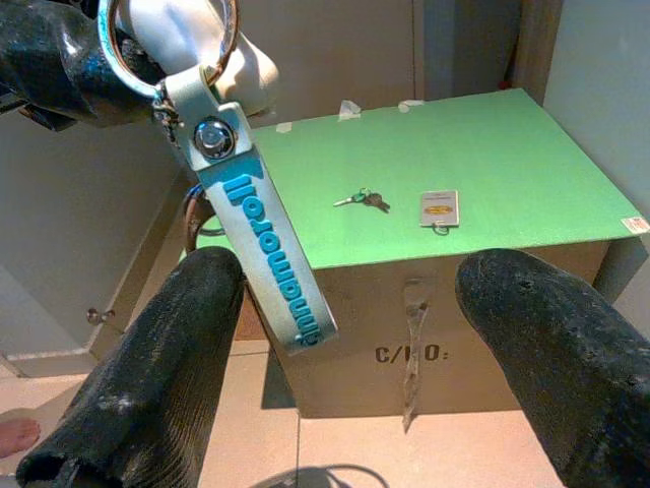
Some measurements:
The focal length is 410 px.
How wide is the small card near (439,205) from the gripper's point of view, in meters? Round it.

0.05 meters.

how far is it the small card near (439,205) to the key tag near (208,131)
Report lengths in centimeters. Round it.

52 centimeters.

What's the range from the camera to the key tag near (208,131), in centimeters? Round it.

8 centimeters.

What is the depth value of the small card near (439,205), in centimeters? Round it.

57 centimeters.

